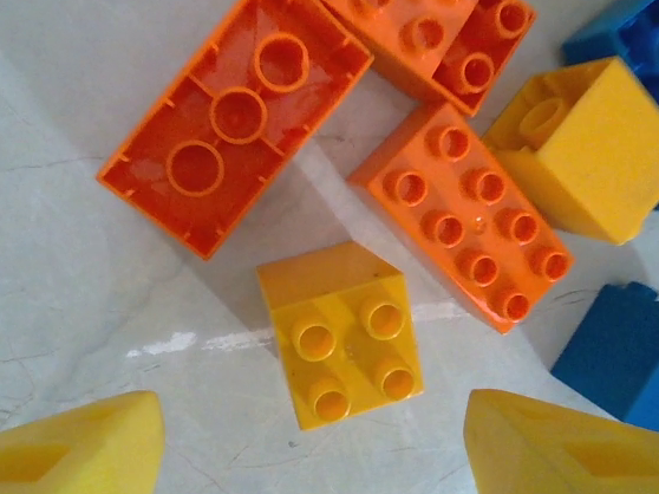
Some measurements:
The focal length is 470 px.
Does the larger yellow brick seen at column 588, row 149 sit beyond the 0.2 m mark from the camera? no
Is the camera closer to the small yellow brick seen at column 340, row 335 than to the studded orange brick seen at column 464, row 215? yes
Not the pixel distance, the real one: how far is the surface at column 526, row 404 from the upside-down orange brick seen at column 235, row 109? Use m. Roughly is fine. 0.09 m
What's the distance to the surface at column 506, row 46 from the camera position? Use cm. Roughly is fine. 12 cm
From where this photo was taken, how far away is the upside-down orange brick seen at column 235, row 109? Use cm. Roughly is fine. 11 cm
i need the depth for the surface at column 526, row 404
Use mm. 82 mm
